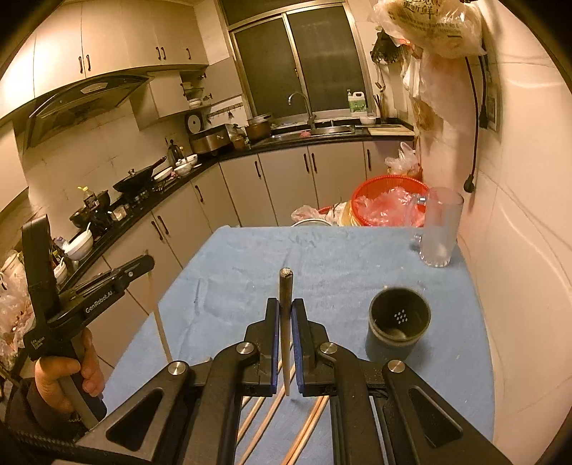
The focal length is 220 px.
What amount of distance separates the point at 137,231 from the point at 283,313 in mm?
1147

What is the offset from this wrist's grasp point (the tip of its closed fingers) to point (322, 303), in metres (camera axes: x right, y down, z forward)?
(0.073, 0.066, 0.257)

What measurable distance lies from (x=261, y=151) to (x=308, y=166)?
0.346 m

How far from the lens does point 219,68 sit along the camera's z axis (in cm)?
148.7

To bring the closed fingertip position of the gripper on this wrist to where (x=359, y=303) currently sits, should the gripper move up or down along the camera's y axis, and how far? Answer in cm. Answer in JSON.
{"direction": "down", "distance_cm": 6.4}

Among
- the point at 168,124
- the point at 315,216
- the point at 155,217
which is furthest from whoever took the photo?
the point at 168,124

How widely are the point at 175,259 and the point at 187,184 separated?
1.597 feet

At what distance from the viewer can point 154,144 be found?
1.511 meters

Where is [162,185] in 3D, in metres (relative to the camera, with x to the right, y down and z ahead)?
(-0.799, -0.415, 1.270)

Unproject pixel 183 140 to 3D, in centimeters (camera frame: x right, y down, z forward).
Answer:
(-96.0, -103.7, 180.3)

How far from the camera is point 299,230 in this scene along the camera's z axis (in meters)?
0.592

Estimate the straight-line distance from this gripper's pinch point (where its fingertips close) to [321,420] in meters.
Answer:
0.223

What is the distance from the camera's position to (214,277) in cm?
50.9

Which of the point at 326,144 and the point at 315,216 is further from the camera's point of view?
the point at 326,144

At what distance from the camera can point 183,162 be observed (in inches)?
54.72

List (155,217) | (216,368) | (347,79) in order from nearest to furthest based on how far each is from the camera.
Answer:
(216,368) < (155,217) < (347,79)

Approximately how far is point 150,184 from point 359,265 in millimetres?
1418

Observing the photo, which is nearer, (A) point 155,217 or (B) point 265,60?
(A) point 155,217

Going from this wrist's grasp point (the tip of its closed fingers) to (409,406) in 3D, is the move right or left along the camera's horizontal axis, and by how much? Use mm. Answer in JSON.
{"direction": "right", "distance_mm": 38}

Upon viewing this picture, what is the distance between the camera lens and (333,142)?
4.093ft

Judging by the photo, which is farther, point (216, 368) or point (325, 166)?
point (325, 166)

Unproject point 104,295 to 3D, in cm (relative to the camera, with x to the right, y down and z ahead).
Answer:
(-14.6, 4.0, 13.4)

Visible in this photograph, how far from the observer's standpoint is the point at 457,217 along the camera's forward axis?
305 mm

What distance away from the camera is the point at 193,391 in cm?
6.1

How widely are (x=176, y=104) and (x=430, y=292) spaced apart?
6.401ft

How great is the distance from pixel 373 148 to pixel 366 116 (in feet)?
1.718

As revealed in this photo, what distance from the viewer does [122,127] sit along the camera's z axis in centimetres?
118.3
